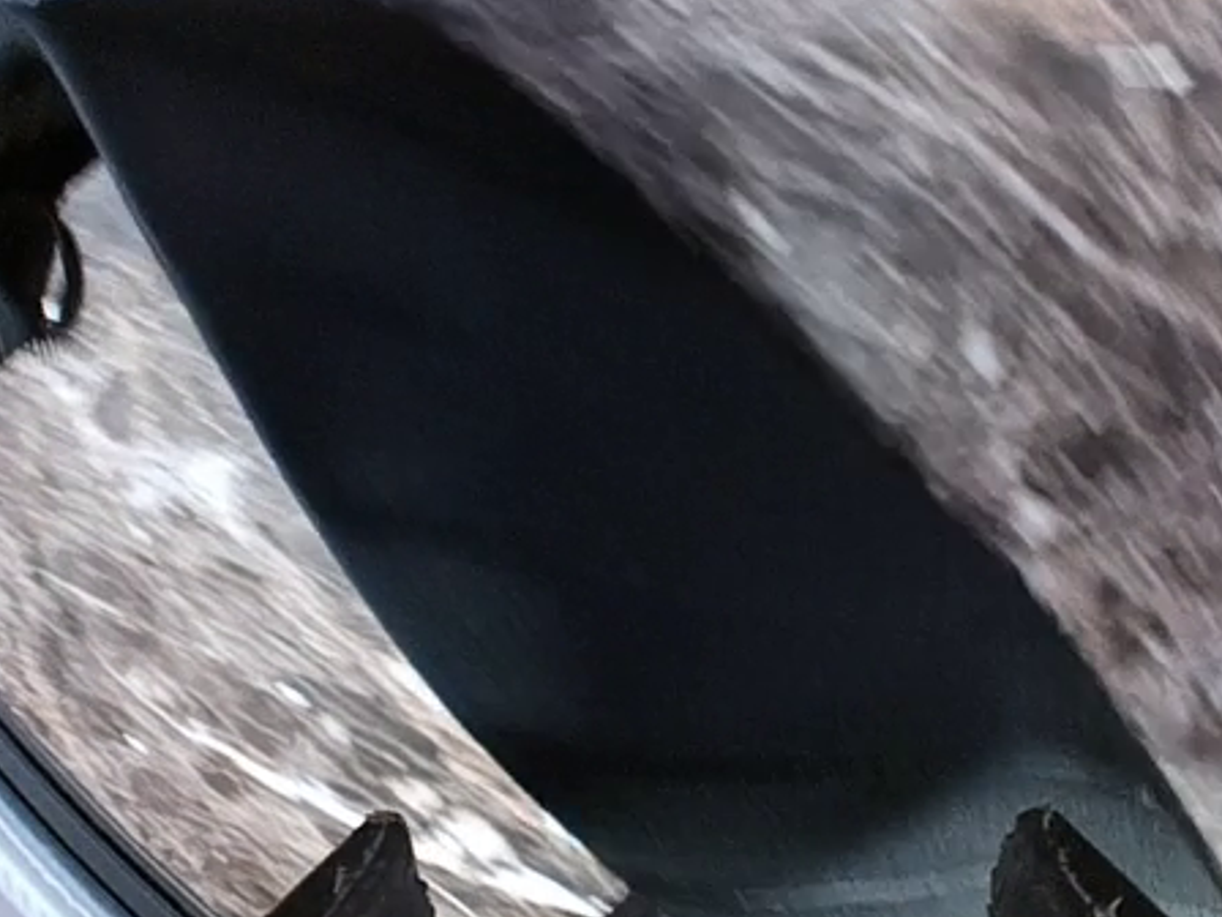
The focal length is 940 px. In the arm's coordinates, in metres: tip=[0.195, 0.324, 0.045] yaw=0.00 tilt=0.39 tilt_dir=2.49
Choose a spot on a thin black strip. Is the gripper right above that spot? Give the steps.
Thin black strip: pixel (184, 915)
Spot straight below the gripper: (779, 734)
Gap right in the picture ≈ -0.167 m
Gap up in the picture ≈ -0.112 m
Picture right, in the arm's axes = (cos(yaw), sin(yaw)) = (cos(0.00), sin(0.00)) = (1.000, 0.000)
Picture up, in the arm's axes = (-sin(yaw), cos(yaw)) = (0.000, 1.000)
Move = gap right * picture right + gap up * picture up = -0.167 * (1.000, 0.000) + (-0.112) * (0.000, 1.000) = (-0.167, -0.112) m
Target = tip + move = (0.195, 0.324) + (-0.167, -0.112) = (0.028, 0.212) m
Distance to move = sqrt((-0.167)^2 + (-0.112)^2) = 0.201 m
Lined up (within 0.02 m)? 0.201 >= 0.02, so no
